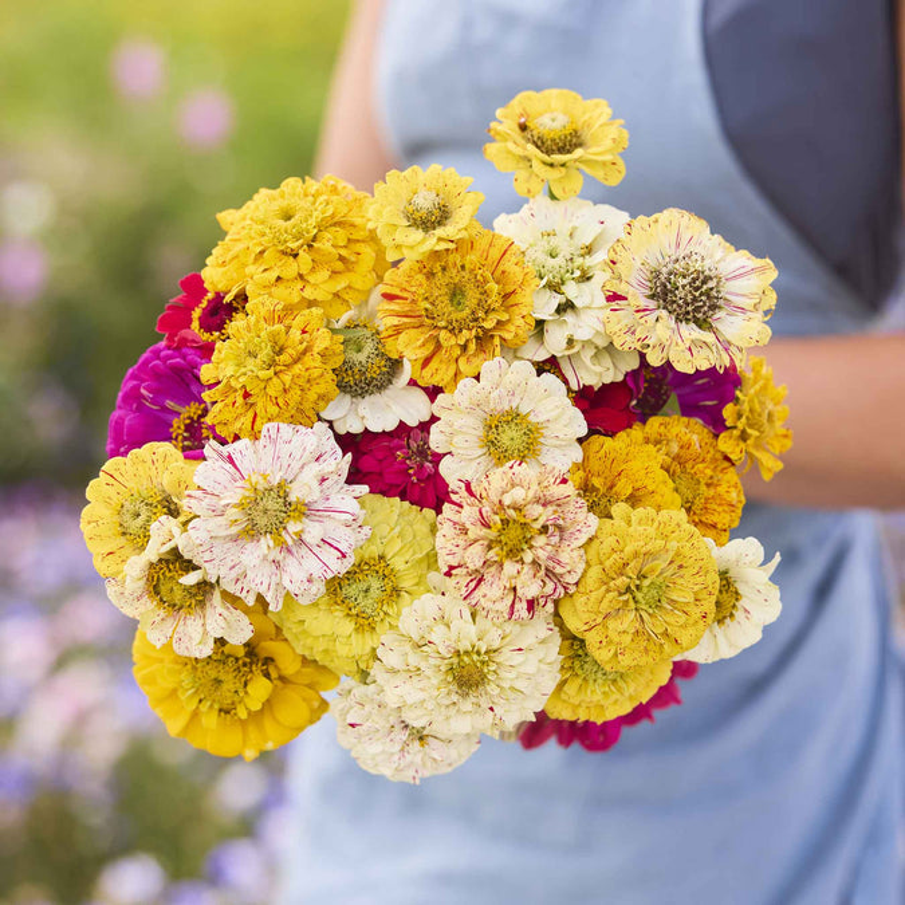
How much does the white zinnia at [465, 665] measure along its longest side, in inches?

2.5 in

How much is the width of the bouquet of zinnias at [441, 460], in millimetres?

249 mm

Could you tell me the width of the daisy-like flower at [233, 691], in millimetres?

70 mm

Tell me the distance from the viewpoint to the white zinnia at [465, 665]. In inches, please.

18.0 in

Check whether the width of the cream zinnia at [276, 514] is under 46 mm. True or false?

False

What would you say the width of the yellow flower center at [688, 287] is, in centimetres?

2.7 cm

